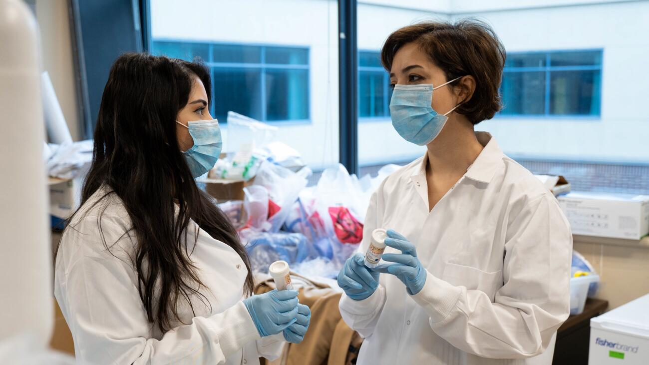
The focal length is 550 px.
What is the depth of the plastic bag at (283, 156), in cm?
357.0
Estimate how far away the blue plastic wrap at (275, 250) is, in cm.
295.3
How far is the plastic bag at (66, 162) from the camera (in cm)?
381.6
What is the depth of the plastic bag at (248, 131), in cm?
367.6
